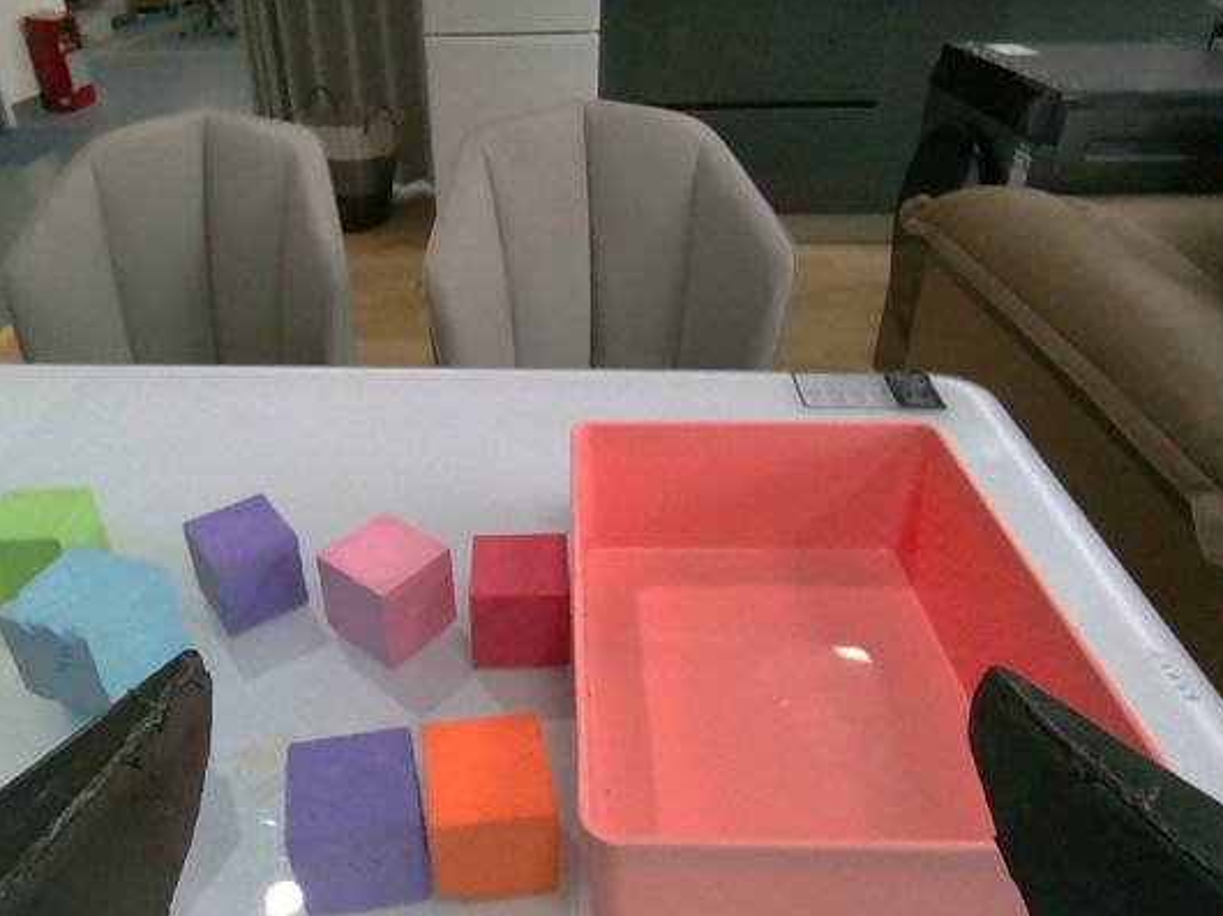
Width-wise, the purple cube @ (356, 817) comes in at 6.1 centimetres.
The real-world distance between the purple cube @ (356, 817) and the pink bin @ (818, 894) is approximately 20.0 centimetres.
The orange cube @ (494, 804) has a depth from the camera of 41.6 centimetres.
